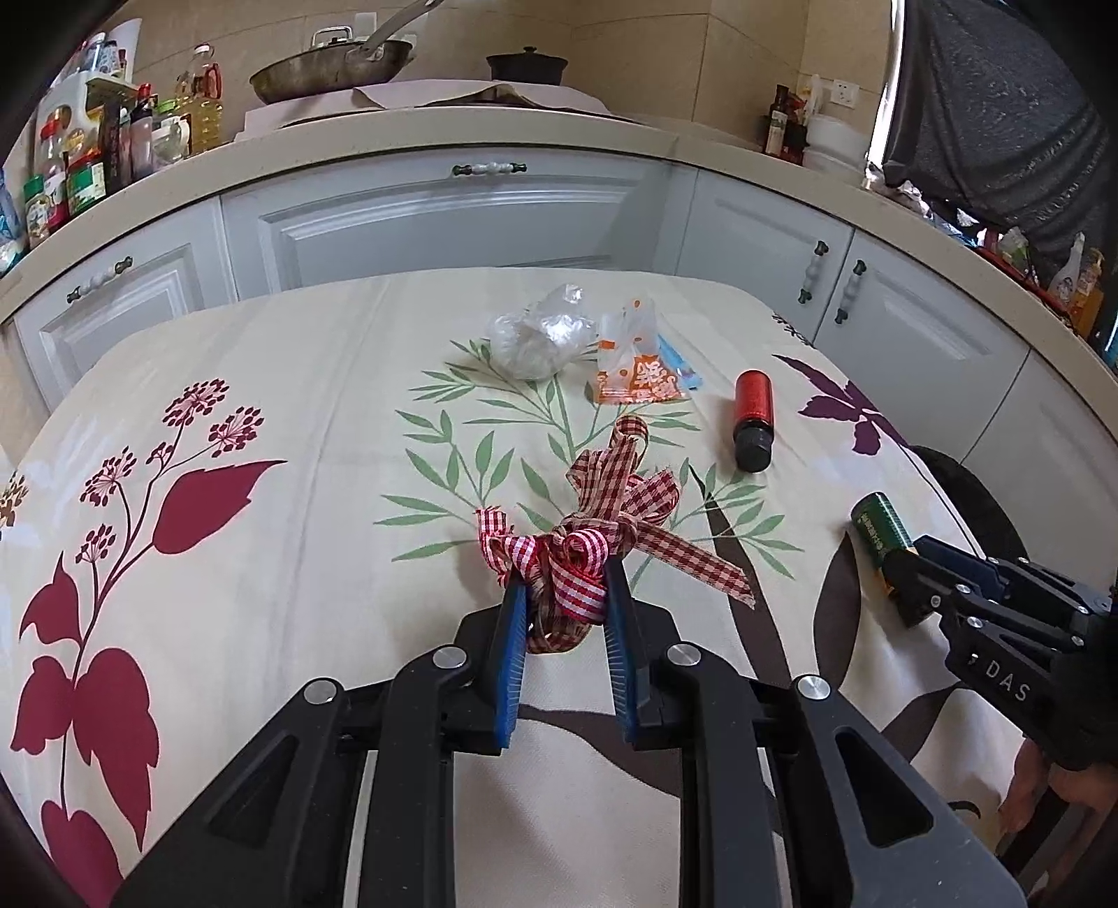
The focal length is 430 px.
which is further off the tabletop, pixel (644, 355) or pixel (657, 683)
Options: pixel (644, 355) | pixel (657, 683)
pixel (657, 683)

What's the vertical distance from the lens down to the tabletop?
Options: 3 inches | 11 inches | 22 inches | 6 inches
6 inches

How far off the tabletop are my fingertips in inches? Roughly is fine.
1 inch

